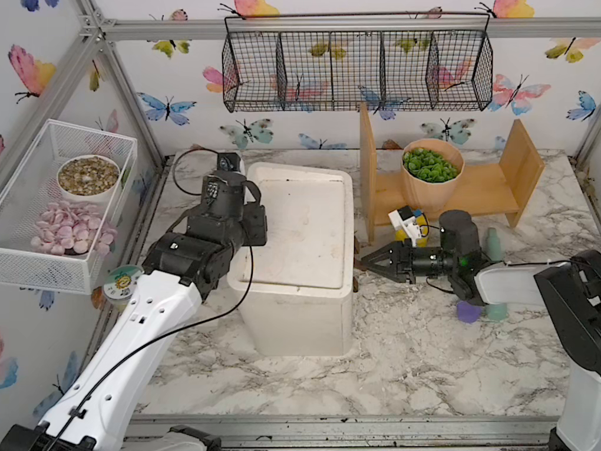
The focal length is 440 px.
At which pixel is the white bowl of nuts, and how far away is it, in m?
(85, 177), 0.736 m
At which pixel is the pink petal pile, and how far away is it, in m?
(62, 226), 0.636 m
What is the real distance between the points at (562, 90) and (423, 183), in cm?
48.2
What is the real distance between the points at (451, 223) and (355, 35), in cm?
46.2
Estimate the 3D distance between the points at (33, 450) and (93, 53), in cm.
82.2
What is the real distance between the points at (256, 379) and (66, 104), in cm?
62.9
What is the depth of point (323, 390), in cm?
85.0
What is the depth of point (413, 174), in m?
0.929
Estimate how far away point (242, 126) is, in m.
1.208
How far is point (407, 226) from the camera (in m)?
0.876
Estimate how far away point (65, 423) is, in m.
0.398
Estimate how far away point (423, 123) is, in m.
1.210
